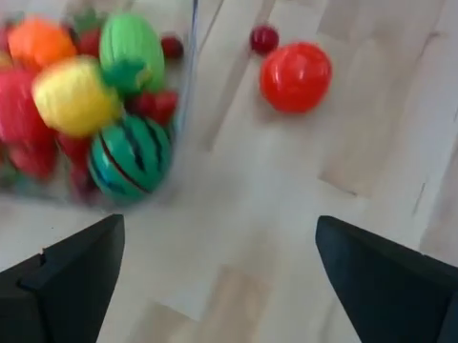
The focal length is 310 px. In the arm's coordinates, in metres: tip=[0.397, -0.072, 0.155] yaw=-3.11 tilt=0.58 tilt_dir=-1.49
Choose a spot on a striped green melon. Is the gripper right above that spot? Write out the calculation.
Striped green melon: at (130, 156)
Where the gripper would land: (213, 238)
Offset right in the image ≈ -0.054 m
Offset up in the image ≈ 0.052 m
Image right, in the arm's axes = (cos(yaw), sin(yaw)) = (cos(-3.11), sin(-3.11)) = (-1.000, -0.032)
Image up, in the arm's axes = (-sin(yaw), cos(yaw)) = (0.032, -1.000)
Move = offset right × image right + offset up × image up = -0.054 × (-1.000, -0.032) + 0.052 × (0.032, -1.000) = (0.056, -0.050) m
Target = tip + move = (0.397, -0.072) + (0.056, -0.050) = (0.453, -0.122) m
Length of the move = √(0.056² + (-0.050)²) = 0.075 m
Lined up (within 0.02 m)? 0.075 ≥ 0.02, so no
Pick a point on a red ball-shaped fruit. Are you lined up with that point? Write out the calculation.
Red ball-shaped fruit: at (296, 68)
Where the gripper would land: (213, 238)
Offset right in the image ≈ 0.061 m
Offset up in the image ≈ 0.120 m
Image right, in the arm's axes = (cos(yaw), sin(yaw)) = (cos(-3.11), sin(-3.11)) = (-1.000, -0.032)
Image up, in the arm's axes = (-sin(yaw), cos(yaw)) = (0.032, -1.000)
Move = offset right × image right + offset up × image up = 0.061 × (-1.000, -0.032) + 0.120 × (0.032, -1.000) = (-0.057, -0.122) m
Target = tip + move = (0.397, -0.072) + (-0.057, -0.122) = (0.340, -0.194) m
Length of the move = √((-0.057)² + (-0.122)²) = 0.135 m
Lined up (within 0.02 m)? 0.135 ≥ 0.02, so no
